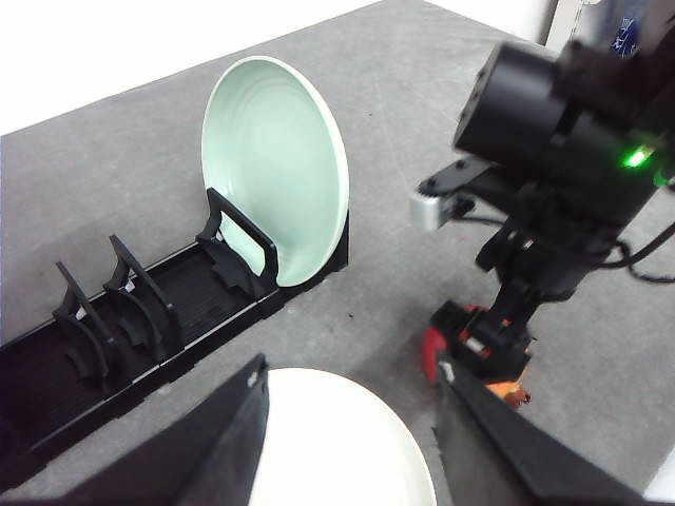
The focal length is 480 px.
Of the white plate at (x=338, y=454) and the surface at (x=60, y=148), the more remote from the camera is the surface at (x=60, y=148).
Depth comparison of the surface at (x=399, y=427) and the surface at (x=360, y=151): the farther is the surface at (x=360, y=151).
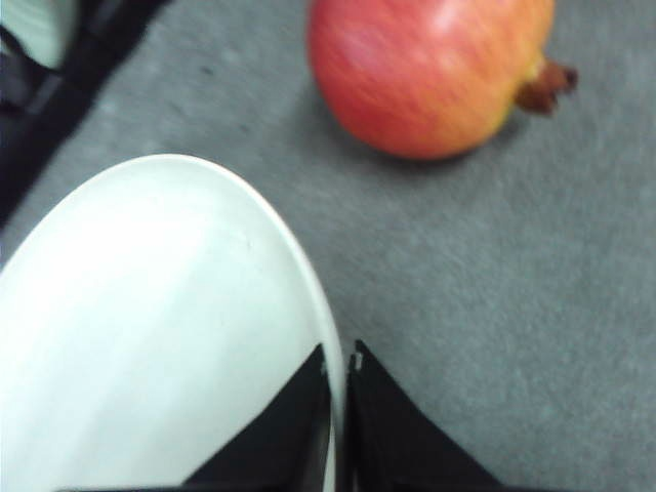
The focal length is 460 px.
Of the grey table at (x=492, y=309) and the surface at (x=279, y=170), the more remote from the camera is the surface at (x=279, y=170).
Depth comparison of the surface at (x=385, y=258) and the surface at (x=567, y=466): the farther is the surface at (x=385, y=258).
